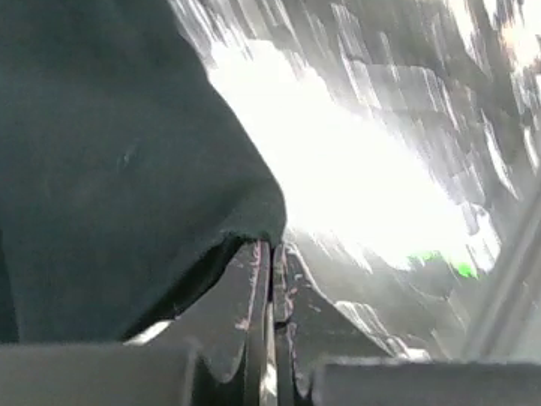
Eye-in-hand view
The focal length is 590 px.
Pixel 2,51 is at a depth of 30.4 cm.
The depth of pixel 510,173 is 37.1 cm.
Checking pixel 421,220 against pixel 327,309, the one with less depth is pixel 327,309.
